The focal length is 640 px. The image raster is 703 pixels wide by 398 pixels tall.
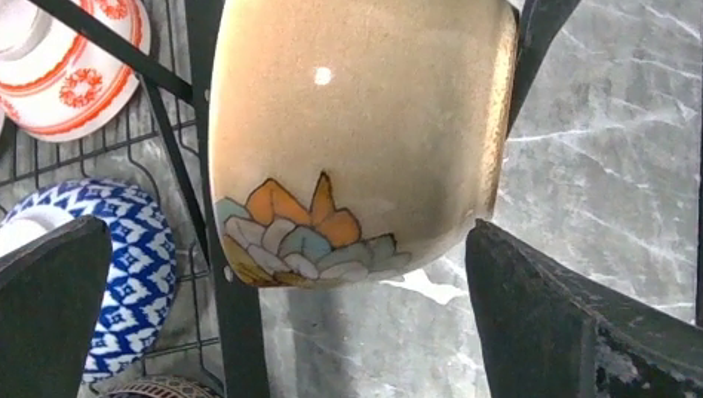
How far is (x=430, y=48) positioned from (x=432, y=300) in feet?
0.70

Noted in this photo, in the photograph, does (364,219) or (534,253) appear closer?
(534,253)

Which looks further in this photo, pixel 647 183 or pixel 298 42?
pixel 647 183

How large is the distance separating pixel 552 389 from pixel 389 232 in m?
0.06

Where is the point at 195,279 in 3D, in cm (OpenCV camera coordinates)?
(-9.0, 4.6, 36.7)

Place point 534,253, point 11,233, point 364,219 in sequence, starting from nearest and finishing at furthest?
point 534,253 → point 364,219 → point 11,233

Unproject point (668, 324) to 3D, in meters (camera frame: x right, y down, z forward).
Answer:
(0.043, 0.017, 0.092)

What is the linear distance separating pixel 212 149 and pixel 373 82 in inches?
1.50

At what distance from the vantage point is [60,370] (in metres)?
0.12

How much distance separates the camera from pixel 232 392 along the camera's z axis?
0.956 ft

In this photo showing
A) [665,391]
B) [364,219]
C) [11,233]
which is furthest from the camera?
[11,233]

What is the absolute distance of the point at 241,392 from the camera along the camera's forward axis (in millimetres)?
300

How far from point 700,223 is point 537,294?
0.24 meters

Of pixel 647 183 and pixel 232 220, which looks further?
pixel 647 183

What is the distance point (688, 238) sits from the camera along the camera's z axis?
30.6 cm

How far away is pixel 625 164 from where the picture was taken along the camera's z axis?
0.32 m

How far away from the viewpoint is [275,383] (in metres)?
0.35

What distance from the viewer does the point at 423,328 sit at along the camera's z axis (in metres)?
0.33

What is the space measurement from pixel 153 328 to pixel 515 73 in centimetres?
25.5

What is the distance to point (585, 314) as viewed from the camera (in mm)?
93

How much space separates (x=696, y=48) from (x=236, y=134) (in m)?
0.28

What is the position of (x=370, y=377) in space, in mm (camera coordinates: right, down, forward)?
(9, 90, 334)

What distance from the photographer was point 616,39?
0.33 metres
